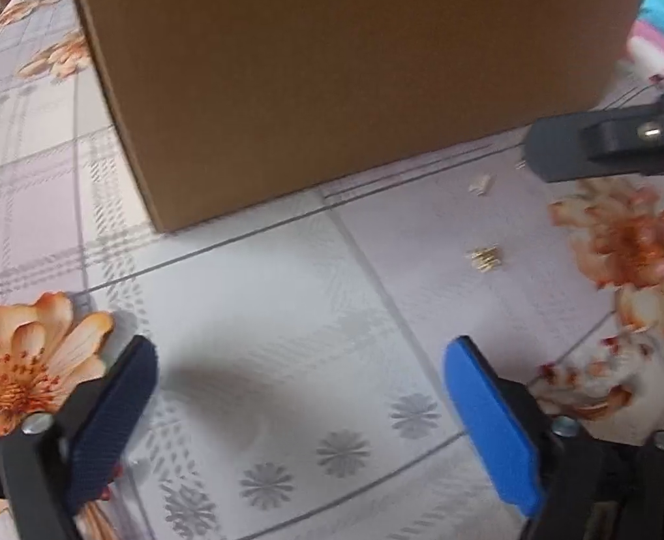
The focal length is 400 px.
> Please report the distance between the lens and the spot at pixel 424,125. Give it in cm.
The z-distance from the camera to the spot at pixel 424,125 is 16.0 cm.
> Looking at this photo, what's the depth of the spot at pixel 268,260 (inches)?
In camera coordinates, the spot at pixel 268,260 has a depth of 5.6 in.
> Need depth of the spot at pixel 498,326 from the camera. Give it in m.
The spot at pixel 498,326 has a depth from the camera of 0.137 m.
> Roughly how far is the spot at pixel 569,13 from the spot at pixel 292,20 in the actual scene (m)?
Measured in 3D, the distance from the spot at pixel 569,13 to the spot at pixel 292,20 is 0.139 m.
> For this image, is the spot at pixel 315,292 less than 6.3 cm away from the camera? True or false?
False.
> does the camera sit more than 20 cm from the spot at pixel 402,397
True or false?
False.
